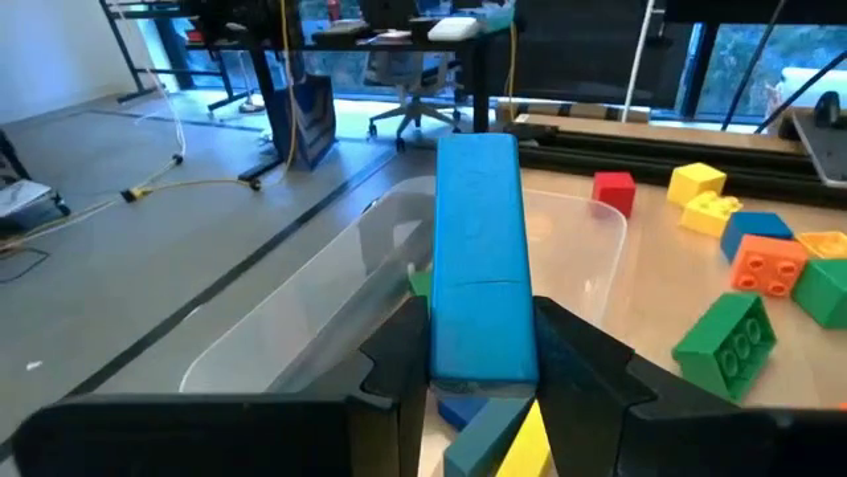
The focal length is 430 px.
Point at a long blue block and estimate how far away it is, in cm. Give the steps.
Pixel: (477, 239)
Endpoints: (433, 265), (528, 265)
Span in pixels = 528 − 433 = 95 px
Physical span ≈ 2.3 cm
Depth = focal length × physical span / span in pixels = 430 × 2.3 / 95 = 10.4 cm
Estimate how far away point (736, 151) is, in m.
0.43
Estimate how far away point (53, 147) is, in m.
3.44
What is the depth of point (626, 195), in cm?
36.5
